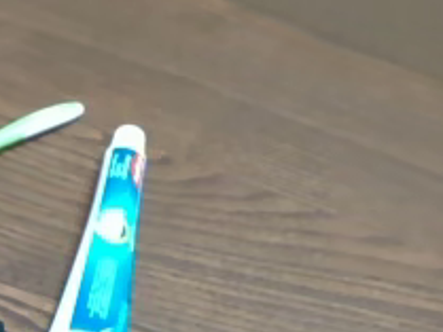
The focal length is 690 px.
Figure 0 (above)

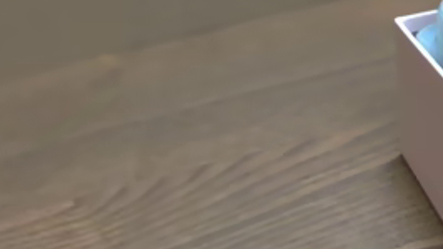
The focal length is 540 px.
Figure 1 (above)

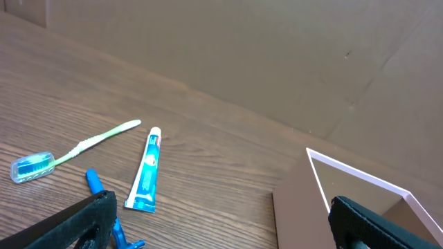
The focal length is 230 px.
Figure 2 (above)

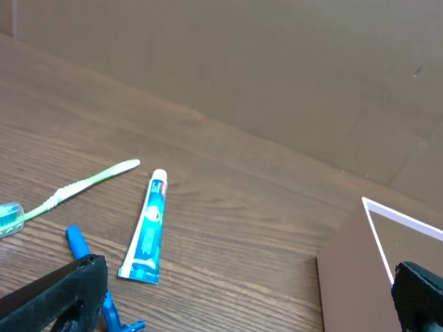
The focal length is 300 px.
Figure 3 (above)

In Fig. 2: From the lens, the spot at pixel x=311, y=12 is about 497 mm away.
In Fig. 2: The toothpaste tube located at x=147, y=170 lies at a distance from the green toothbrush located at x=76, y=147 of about 95 mm.
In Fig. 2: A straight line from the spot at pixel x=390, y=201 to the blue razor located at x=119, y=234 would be 396 mm long.
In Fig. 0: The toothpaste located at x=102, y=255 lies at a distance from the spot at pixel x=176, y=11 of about 287 mm.
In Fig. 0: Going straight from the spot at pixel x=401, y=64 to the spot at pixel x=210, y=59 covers 197 mm.
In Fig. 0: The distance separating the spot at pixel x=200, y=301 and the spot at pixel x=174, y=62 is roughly 208 mm.
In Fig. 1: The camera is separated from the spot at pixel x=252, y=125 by 438 mm.
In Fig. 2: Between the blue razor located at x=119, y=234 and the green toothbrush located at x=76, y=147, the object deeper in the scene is the green toothbrush.
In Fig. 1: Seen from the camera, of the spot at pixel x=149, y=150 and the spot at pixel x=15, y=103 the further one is the spot at pixel x=15, y=103.
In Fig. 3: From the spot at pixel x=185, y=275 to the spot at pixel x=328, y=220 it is 255 mm.
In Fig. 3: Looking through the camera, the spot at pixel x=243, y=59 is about 543 mm away.
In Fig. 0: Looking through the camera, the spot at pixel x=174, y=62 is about 482 mm away.
